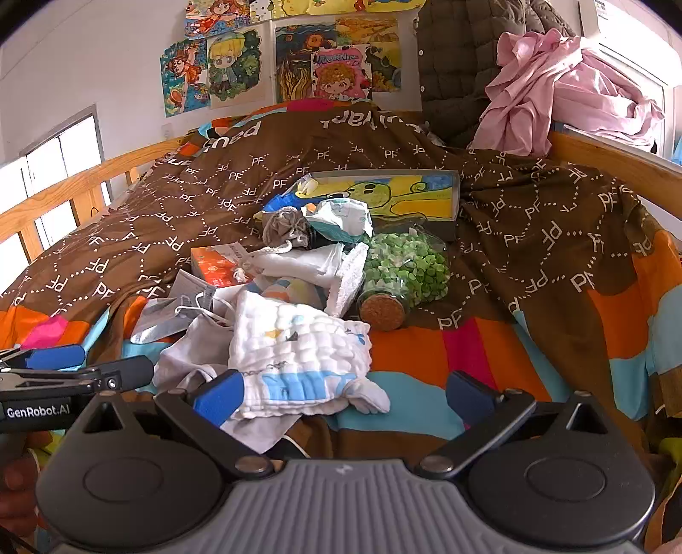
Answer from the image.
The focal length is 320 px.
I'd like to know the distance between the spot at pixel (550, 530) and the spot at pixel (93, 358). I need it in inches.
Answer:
15.6
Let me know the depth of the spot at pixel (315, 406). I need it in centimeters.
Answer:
22.7
